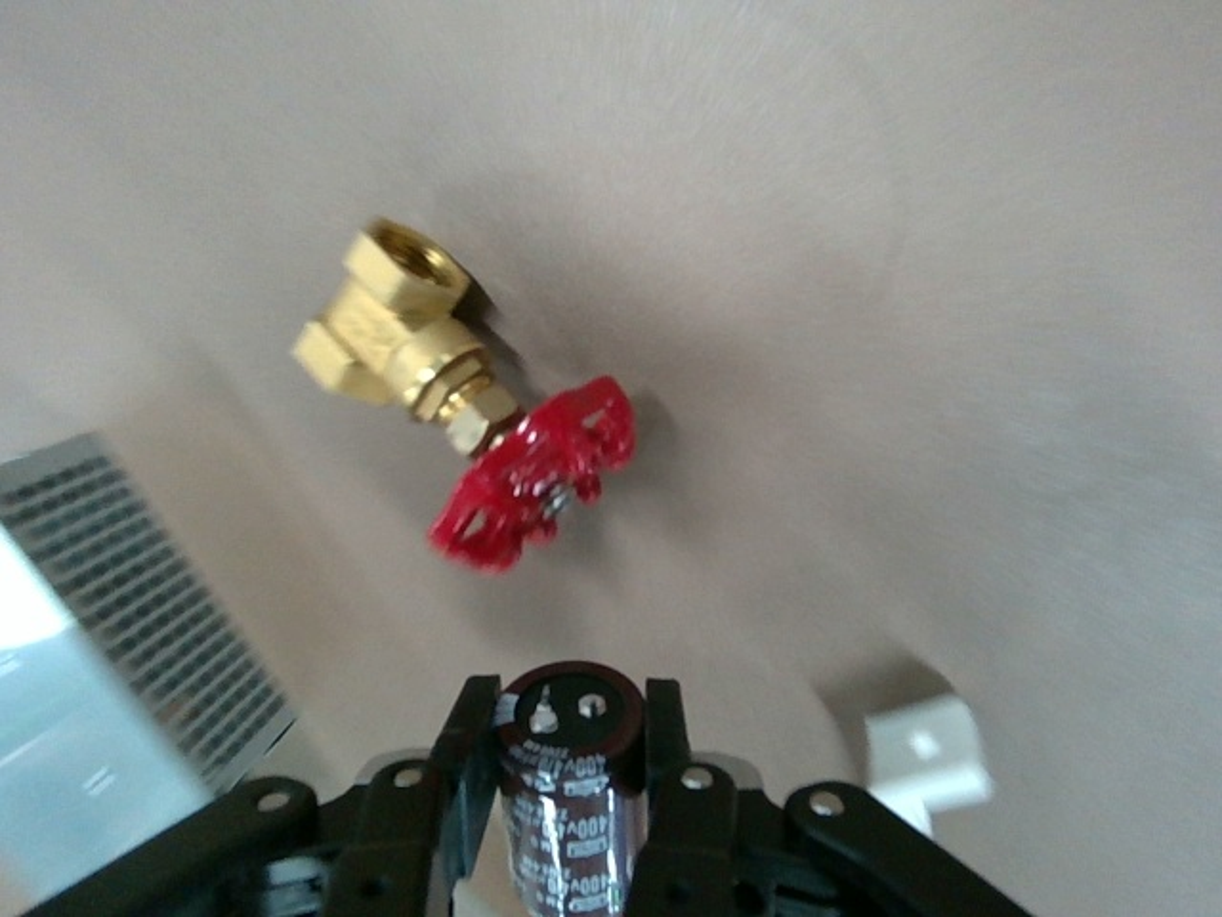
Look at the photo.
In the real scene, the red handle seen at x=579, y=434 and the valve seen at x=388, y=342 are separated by 4.9 centimetres, point to point.
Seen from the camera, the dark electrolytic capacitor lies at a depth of 13.9 centimetres.
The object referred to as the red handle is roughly 4.6 centimetres long.
